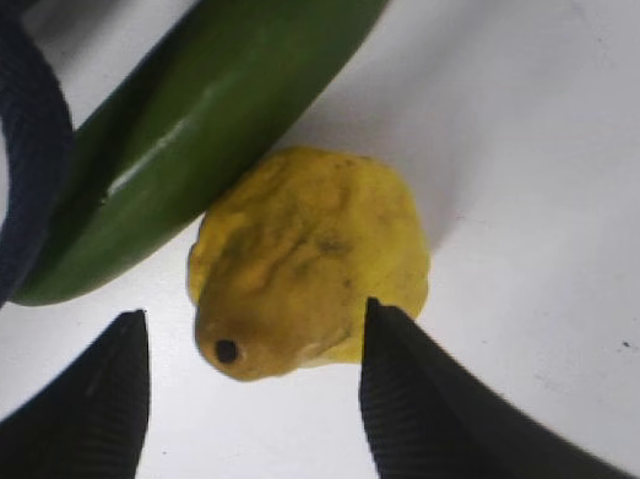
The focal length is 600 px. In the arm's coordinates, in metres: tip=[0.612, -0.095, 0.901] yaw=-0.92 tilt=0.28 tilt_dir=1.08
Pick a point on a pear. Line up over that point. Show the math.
Pear: pixel (315, 262)
Going straight down, the gripper lands at: (263, 320)
Gap right in the picture ~ 0.011 m
Gap up in the picture ~ 0.012 m
Picture right, in the arm's axes = (cos(yaw), sin(yaw)) = (cos(-0.92), sin(-0.92)) = (0.606, -0.796)
Picture up, in the arm's axes = (-sin(yaw), cos(yaw)) = (0.796, 0.606)
Move = gap right * picture right + gap up * picture up = 0.011 * (0.606, -0.796) + 0.012 * (0.796, 0.606) = (0.016, -0.001) m
New position = tip + move = (0.612, -0.095) + (0.016, -0.001) = (0.628, -0.096) m
Length of the move = sqrt(0.016**2 + (-0.001)**2) = 0.016 m
Lined up to begin with (within 0.02 m)? 0.016 < 0.02, so yes
